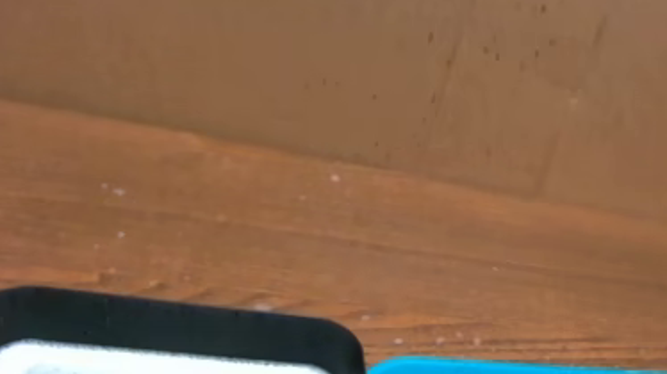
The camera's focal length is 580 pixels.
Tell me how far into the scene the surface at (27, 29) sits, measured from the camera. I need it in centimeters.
~57.8cm
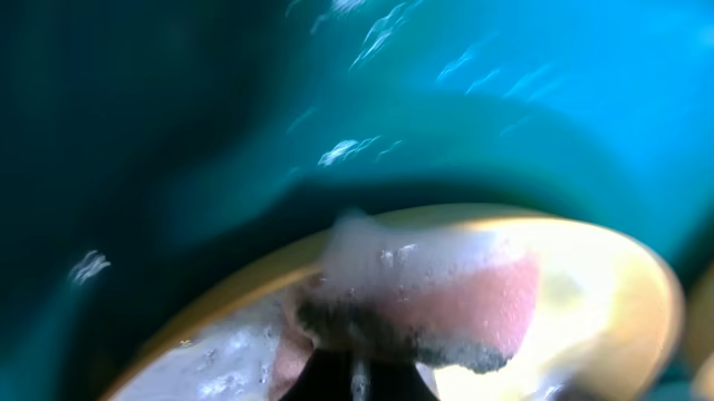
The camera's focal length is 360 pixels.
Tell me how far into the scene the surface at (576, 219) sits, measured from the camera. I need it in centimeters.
~11.0cm
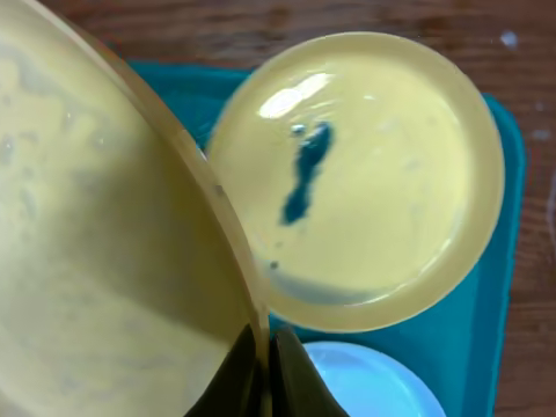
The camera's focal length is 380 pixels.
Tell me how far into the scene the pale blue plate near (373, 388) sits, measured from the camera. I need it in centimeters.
~26.8cm
